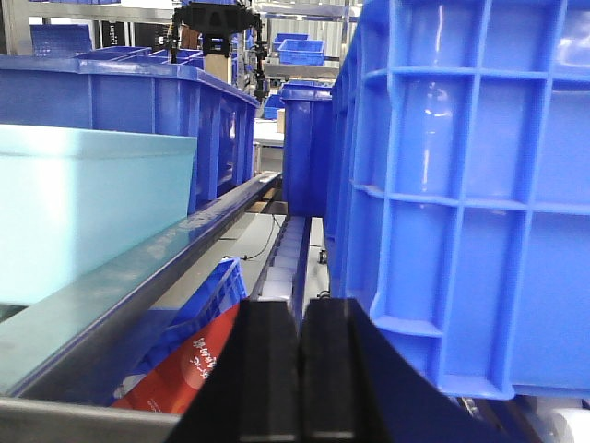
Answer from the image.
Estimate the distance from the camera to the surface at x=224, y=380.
about 3.2 in
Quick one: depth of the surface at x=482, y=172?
about 7.6 in
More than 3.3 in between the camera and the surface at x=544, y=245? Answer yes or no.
yes
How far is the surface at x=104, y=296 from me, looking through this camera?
about 9.9 in
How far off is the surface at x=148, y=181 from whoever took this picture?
about 15.2 in
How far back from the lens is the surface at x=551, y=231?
about 7.7 in
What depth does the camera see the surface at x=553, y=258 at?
about 7.9 in
